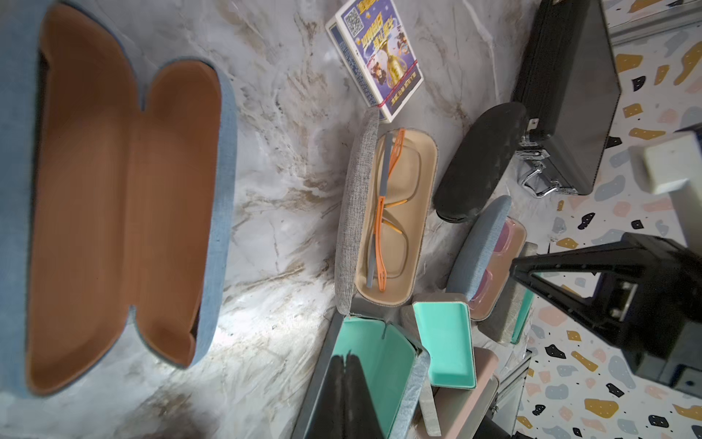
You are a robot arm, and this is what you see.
Q: How far does the point at <230, 50> lie from the point of view of this shot? A rough figure will do.
A: roughly 0.16 m
Q: how far away is the point at <93, 284> from the camera in this shot
A rough figure will do.
A: roughly 0.14 m
Q: Guess how far the point at <517, 137> is from the lens. A rough figure will do.
A: roughly 0.29 m
Q: Estimate depth: the point at <505, 215>. A rough figure will do.
A: roughly 0.33 m
Q: In this image, which is closer: the point at <524, 92> or the point at <288, 279>?
A: the point at <288, 279>
